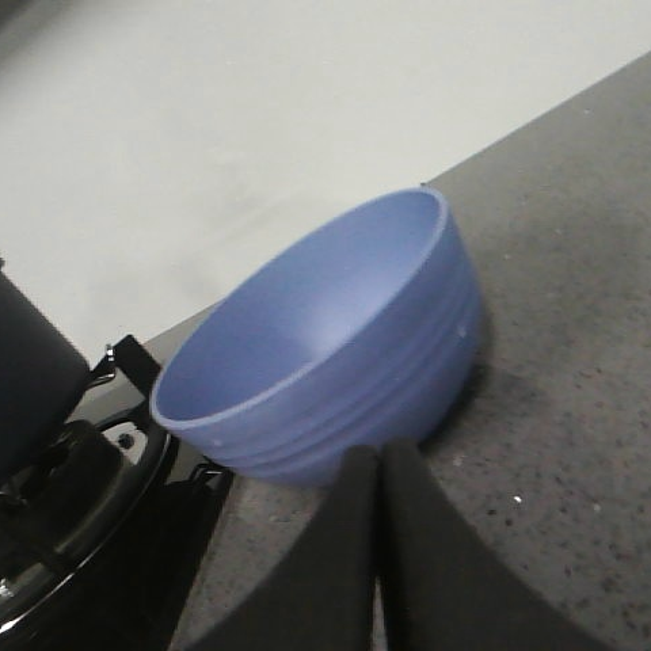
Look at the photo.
Lining my fingers up with the blue bowl at pixel (282, 392) takes a sideways move of 31 mm to the left.
Depth-wise, along the approach, the blue bowl at pixel (282, 392) lies in front of the fingers by 90 mm.
